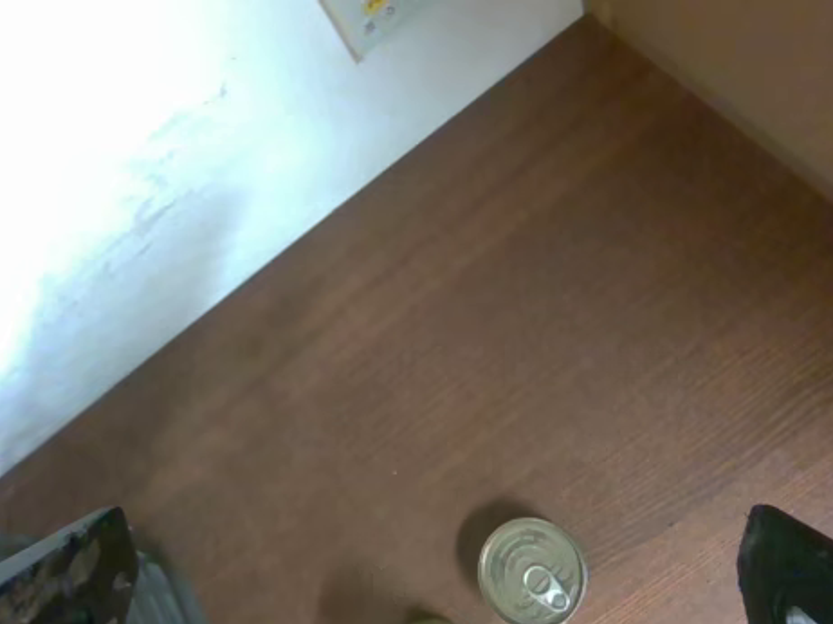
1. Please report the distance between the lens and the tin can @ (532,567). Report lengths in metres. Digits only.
0.412
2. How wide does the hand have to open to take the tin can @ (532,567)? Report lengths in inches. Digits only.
2.9
